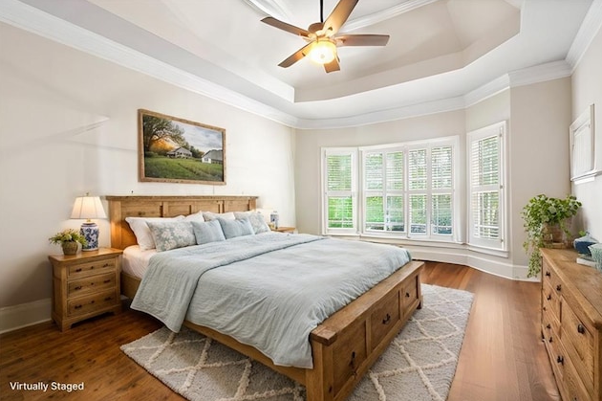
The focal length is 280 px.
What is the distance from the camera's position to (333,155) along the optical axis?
5.93 metres

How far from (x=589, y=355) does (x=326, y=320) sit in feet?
3.82

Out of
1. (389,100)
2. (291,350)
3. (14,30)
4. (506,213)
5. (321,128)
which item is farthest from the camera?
(321,128)

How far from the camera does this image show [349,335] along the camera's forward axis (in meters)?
1.68

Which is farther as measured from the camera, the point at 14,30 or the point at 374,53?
the point at 374,53

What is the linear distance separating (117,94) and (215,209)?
6.15 ft

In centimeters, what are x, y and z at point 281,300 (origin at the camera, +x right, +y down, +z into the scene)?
(-12, 61, 170)

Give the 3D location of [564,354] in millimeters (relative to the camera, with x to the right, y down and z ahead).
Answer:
(1461, 854, 1529)

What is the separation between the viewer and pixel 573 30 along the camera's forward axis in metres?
2.84

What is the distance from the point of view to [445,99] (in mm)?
4829

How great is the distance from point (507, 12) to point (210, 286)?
4.12m

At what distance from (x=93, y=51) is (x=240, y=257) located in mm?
2737

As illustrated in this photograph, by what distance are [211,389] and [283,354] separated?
0.62 metres

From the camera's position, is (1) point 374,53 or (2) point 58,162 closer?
(2) point 58,162

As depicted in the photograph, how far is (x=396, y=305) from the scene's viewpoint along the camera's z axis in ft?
7.82

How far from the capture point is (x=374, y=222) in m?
5.64

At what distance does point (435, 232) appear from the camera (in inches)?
199

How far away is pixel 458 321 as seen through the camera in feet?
8.72

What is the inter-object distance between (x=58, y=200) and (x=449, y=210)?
5487 millimetres

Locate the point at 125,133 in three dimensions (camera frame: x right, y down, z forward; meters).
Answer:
(-2.07, -0.79, 3.29)

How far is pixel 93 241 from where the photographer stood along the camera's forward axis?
9.42 feet

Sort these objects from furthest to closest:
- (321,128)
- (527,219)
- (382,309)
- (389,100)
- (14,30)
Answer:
1. (321,128)
2. (389,100)
3. (527,219)
4. (14,30)
5. (382,309)
